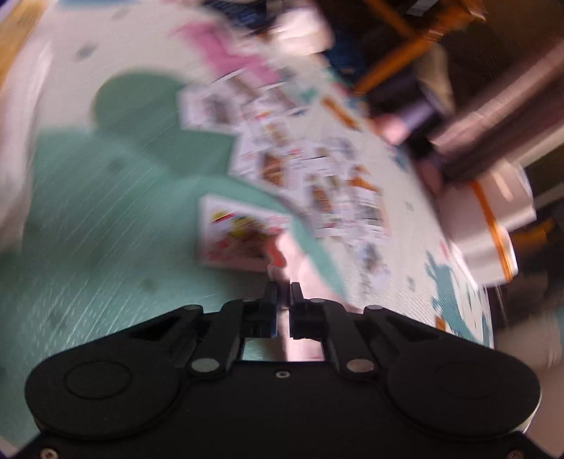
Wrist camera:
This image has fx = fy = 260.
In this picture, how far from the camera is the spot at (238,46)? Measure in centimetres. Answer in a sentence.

The spot at (238,46) sits 34.2 centimetres from the camera.

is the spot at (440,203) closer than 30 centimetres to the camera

No

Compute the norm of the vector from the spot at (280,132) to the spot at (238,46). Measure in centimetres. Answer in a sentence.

The distance separating the spot at (280,132) and the spot at (238,46) is roughly 18.7 centimetres.

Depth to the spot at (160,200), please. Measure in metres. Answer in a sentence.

Along the camera's viewing axis, the spot at (160,200) is 0.175 metres out.

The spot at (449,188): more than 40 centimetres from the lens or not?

Yes

